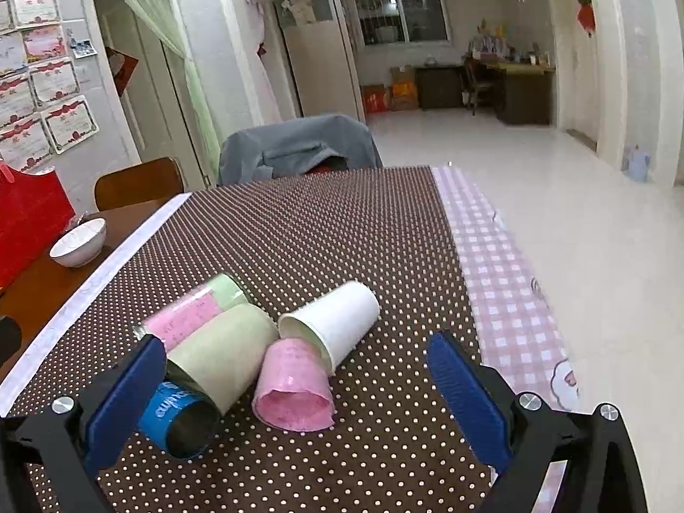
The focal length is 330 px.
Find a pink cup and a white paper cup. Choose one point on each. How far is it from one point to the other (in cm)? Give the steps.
Pink cup: at (293, 400), depth: about 28.7 cm
White paper cup: at (340, 316), depth: about 30.1 cm
Offset across the image: about 9.2 cm
Depth offset = 30.1 - 28.7 = 1.4 cm
Total distance = sqrt(offset across the image^2 + depth offset^2) = sqrt(9.2^2 + 1.4^2) = 9.3 cm
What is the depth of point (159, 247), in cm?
63.6
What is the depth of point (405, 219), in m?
0.523
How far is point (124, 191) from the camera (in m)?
1.096
